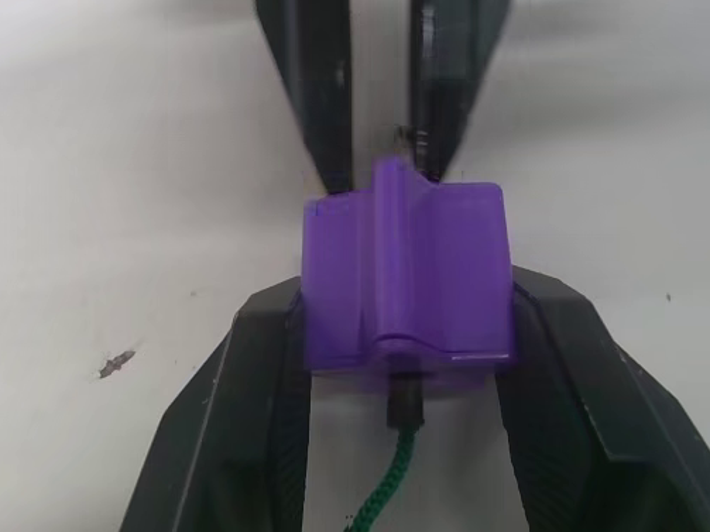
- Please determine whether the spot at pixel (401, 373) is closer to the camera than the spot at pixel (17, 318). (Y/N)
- Y.
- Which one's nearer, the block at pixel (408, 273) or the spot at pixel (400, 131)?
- The block at pixel (408, 273).
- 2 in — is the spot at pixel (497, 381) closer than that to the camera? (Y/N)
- N.
